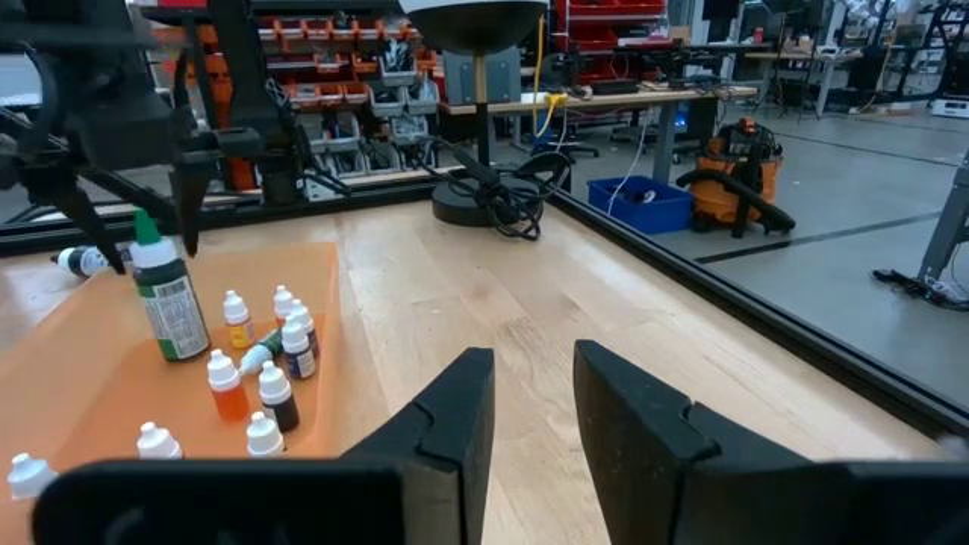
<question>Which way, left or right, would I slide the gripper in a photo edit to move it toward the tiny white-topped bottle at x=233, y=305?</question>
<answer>left</answer>
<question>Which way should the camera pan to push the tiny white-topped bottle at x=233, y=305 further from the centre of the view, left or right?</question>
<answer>right</answer>
